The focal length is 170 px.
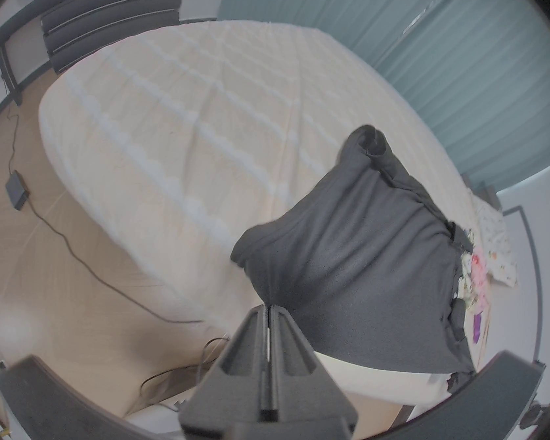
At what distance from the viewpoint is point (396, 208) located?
22.7 centimetres

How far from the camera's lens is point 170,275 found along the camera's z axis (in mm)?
128

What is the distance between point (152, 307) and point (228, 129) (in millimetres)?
541

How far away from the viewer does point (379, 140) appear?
0.233 m

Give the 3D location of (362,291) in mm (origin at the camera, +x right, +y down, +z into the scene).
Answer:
(97, 79, 168)

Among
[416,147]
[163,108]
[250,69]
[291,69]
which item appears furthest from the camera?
[416,147]

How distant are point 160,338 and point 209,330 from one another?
0.162 meters

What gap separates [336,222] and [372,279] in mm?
81

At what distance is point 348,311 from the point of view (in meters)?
0.156

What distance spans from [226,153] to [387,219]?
0.223m

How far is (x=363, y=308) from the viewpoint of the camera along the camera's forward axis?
0.164 m

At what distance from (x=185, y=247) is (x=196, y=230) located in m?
0.017

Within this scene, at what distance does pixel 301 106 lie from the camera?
0.249m

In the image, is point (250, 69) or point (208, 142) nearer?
point (208, 142)

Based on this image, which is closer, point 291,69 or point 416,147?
point 291,69

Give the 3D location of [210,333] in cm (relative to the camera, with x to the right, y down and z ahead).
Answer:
(-20.1, 35.9, 45.2)

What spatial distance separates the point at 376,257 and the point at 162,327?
0.584 metres

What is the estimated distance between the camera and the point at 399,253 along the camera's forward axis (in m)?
0.197

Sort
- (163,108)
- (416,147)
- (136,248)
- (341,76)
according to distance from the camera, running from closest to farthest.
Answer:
(136,248)
(163,108)
(341,76)
(416,147)

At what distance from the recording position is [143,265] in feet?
0.432

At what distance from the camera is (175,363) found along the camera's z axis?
37.7 cm

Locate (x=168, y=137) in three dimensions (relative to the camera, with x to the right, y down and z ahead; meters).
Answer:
(-0.112, -0.088, 0.150)

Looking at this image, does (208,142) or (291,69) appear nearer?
(208,142)
